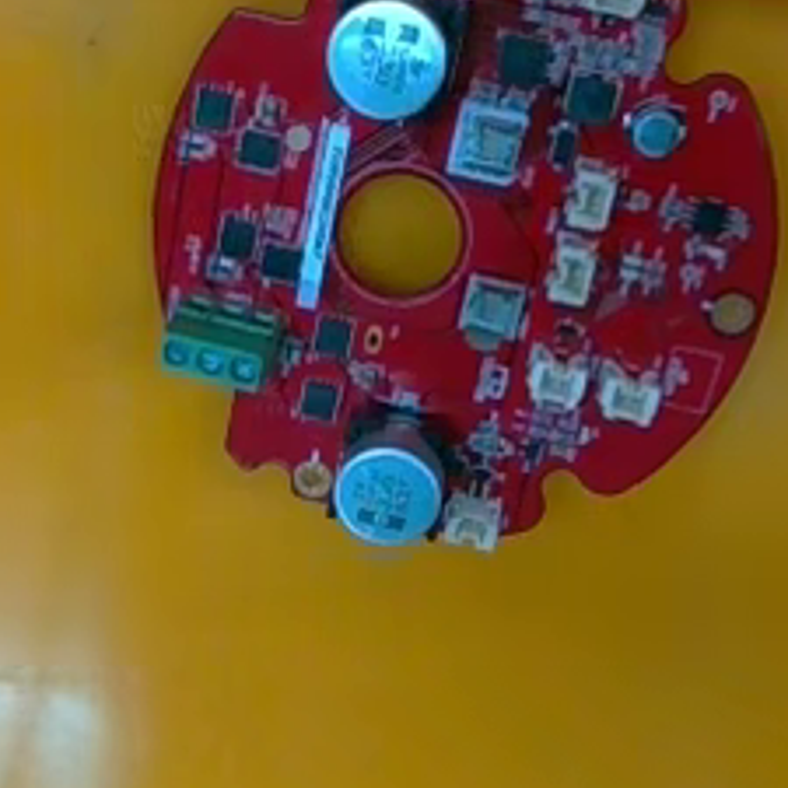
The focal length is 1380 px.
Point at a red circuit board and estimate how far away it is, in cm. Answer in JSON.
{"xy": [611, 351], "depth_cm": 20.4}
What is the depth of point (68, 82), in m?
0.20
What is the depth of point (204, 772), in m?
0.25
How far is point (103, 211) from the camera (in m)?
0.21
